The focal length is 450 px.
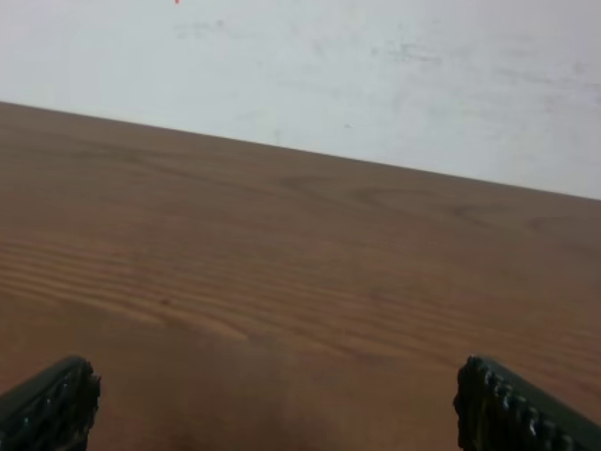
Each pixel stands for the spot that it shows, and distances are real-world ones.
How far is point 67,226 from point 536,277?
437 mm

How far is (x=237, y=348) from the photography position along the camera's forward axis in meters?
0.31

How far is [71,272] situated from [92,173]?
16.6cm

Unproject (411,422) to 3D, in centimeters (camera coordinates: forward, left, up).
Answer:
(28.1, -6.8, -12.1)

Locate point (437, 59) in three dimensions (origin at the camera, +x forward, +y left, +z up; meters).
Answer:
(0.546, -0.164, 0.199)

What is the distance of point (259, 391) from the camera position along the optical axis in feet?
0.92

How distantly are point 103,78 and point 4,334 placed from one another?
400mm

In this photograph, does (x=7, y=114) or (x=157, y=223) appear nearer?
(x=157, y=223)

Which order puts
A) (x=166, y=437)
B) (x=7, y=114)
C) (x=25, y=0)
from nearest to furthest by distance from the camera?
(x=166, y=437)
(x=25, y=0)
(x=7, y=114)

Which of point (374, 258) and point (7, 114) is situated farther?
point (7, 114)

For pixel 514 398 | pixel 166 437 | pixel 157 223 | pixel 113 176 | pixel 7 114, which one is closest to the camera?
pixel 514 398

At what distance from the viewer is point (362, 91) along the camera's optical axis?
0.57 metres

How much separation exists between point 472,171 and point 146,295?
46.6 centimetres

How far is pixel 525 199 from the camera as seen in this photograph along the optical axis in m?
0.59

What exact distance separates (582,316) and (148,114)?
542 millimetres

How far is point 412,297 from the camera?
386 millimetres

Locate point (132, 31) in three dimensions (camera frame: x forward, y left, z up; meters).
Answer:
(0.545, 0.207, 0.239)

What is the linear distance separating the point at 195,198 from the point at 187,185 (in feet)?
0.09

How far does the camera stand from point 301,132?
0.60 metres

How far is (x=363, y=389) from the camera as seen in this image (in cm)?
29.6

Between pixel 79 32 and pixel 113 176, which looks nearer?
pixel 113 176

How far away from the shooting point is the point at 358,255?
1.395 feet

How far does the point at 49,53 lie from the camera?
1.849 ft
